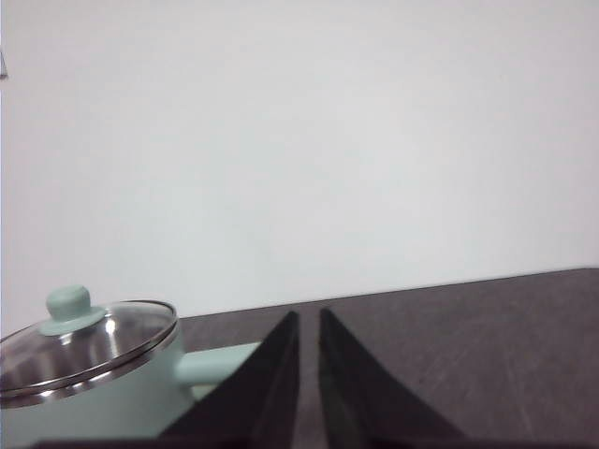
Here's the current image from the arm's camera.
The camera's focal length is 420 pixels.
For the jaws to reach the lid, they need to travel 6.5 in left, 4.9 in down and 6.3 in forward.
